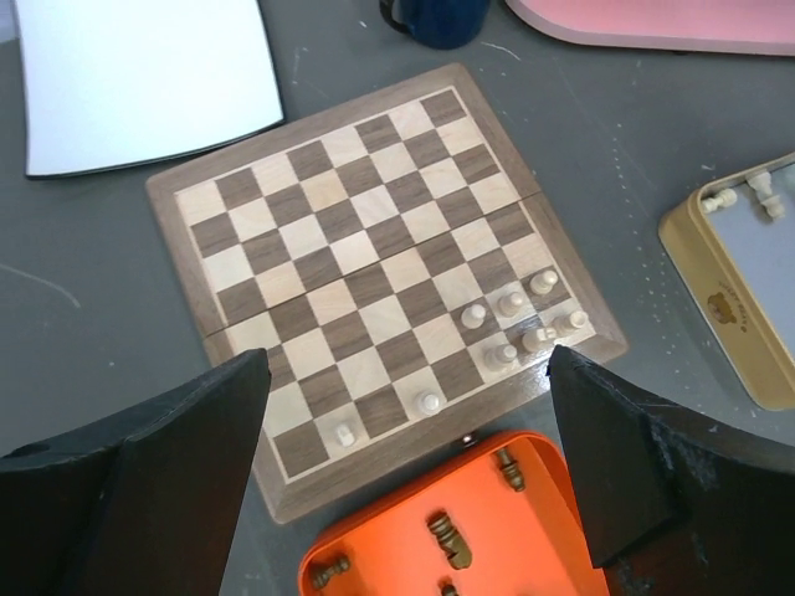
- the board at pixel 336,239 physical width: 28.5 centimeters.
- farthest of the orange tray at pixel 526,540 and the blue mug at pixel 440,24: The blue mug.
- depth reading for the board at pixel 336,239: 37.9 centimeters.
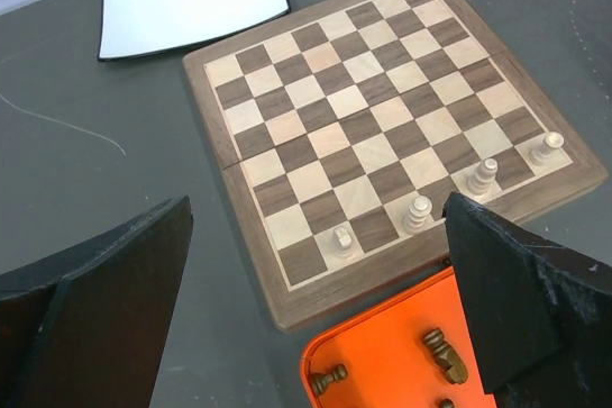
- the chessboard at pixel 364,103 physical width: 28.8 centimeters.
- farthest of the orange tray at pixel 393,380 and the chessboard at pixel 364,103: The chessboard.
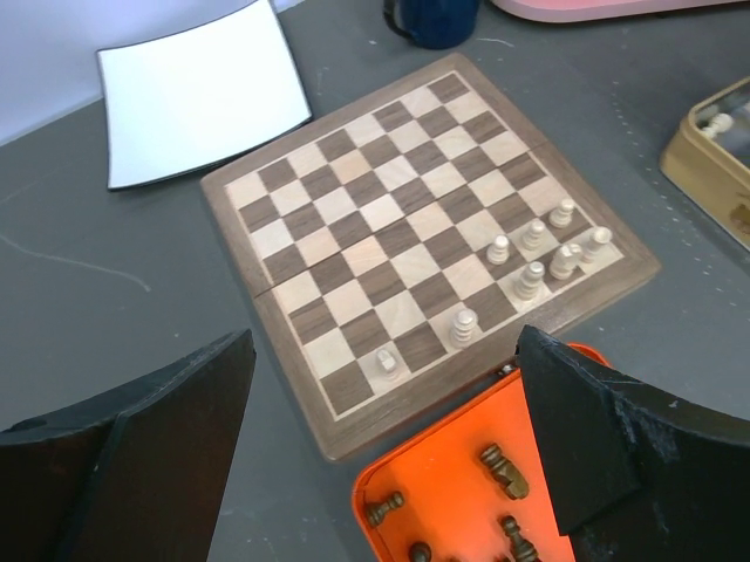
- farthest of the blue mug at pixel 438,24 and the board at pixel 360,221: The blue mug.
